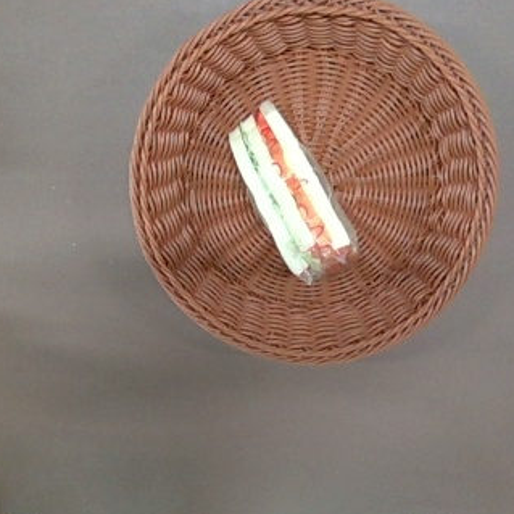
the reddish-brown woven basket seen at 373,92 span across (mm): 287
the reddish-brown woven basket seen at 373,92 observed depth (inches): 20
